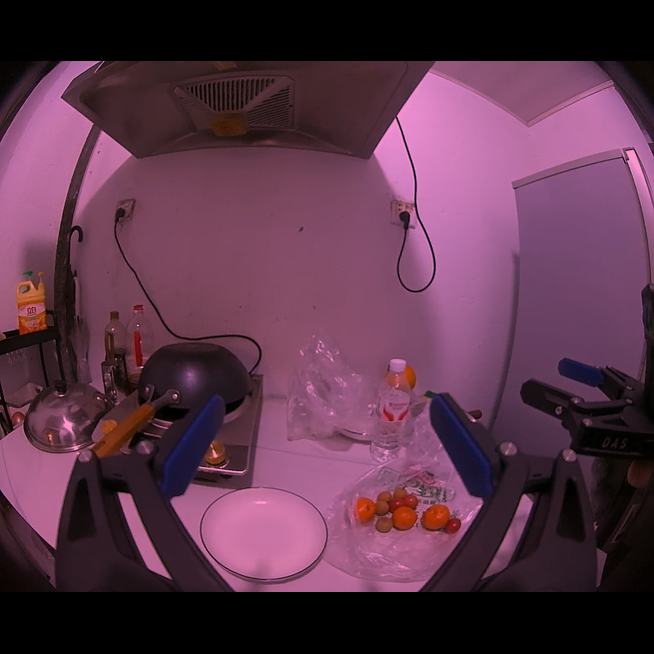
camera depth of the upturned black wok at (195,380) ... 472mm
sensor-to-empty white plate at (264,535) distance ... 257mm
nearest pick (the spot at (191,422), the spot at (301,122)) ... The spot at (191,422)
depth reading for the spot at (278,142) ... 663mm
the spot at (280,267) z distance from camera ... 738mm
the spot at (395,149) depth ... 728mm
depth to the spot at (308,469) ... 445mm
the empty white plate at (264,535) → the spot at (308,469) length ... 196mm
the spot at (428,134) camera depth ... 731mm
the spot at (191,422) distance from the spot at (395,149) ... 988mm
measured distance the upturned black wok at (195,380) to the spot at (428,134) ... 1156mm
